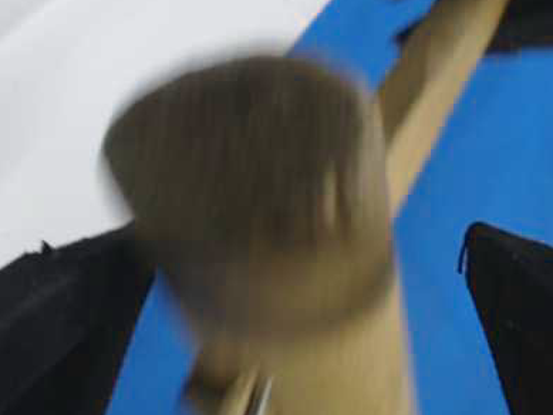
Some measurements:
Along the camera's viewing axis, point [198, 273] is 0.116 m out.
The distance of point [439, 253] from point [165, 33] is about 0.192 m.
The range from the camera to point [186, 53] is 0.367 m.
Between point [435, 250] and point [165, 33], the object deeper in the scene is point [435, 250].
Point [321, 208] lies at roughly 0.107 m from the camera.
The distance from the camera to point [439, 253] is 0.468 m.
